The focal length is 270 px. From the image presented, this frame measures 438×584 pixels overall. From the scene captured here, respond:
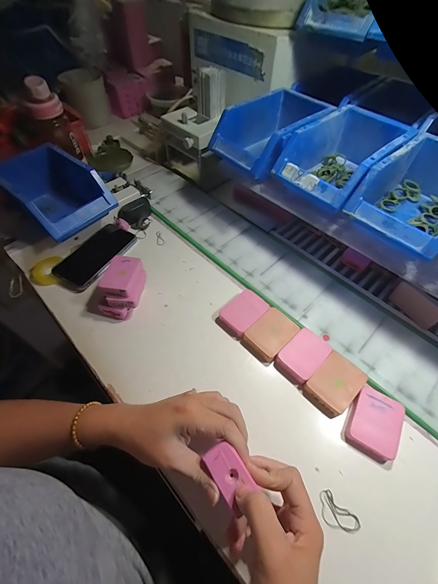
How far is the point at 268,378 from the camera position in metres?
0.374

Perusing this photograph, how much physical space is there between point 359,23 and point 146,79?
61.6 cm

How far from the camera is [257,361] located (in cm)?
38.7

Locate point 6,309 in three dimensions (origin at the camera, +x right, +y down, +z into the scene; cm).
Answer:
(-58.4, 4.9, 73.7)

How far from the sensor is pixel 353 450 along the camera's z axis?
0.320 meters

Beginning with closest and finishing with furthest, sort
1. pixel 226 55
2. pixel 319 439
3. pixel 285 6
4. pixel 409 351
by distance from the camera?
pixel 319 439, pixel 409 351, pixel 285 6, pixel 226 55

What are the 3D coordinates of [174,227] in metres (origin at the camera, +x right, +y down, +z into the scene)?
(-0.089, -0.132, 0.543)

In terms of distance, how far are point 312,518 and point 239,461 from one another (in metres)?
0.072

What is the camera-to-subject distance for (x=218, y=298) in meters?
0.443

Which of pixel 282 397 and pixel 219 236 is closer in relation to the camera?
pixel 282 397

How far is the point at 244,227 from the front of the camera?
53.6 centimetres

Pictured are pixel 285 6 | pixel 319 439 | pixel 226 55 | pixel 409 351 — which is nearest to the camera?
pixel 319 439

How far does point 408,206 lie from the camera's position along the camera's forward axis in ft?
1.347

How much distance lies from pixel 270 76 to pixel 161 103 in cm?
46.0

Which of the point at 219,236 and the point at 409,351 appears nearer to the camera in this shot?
the point at 409,351

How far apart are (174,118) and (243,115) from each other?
0.223 m

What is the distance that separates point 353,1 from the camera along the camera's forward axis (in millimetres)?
428

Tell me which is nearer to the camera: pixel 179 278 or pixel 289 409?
pixel 289 409

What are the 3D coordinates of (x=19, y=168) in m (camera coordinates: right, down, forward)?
(-0.372, -0.231, 0.500)

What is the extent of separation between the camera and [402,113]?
1.771ft

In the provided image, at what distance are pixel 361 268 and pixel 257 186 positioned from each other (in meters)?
0.227

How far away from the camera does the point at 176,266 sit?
19.05 inches

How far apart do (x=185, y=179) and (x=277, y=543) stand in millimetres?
626
